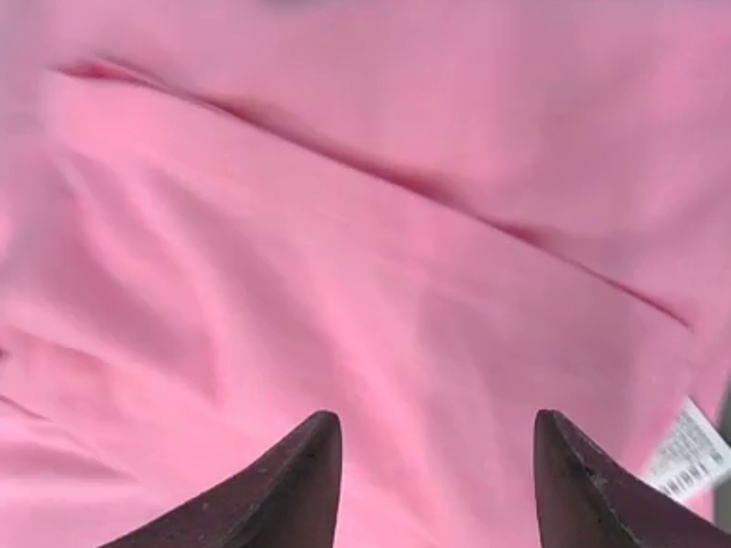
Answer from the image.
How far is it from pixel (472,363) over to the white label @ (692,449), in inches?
2.5 in
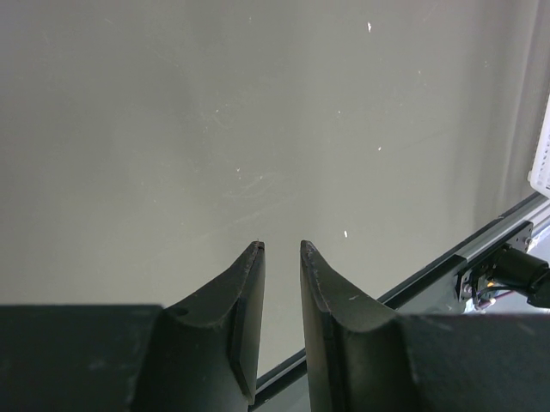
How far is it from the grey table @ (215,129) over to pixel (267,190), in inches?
2.6 in
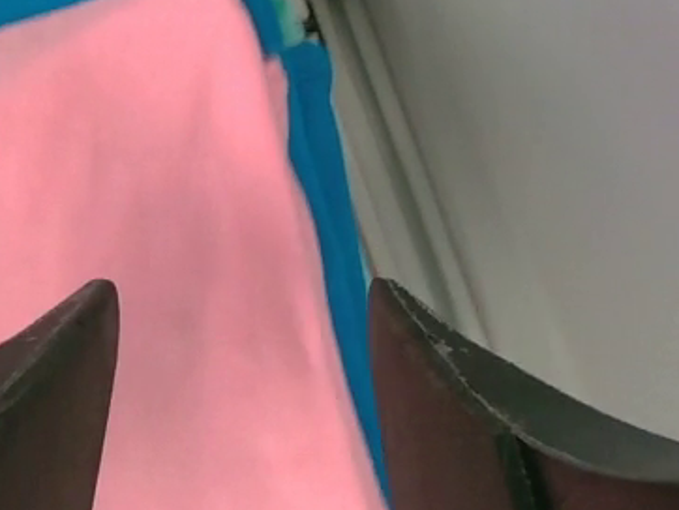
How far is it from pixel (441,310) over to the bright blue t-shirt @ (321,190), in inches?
4.8 in
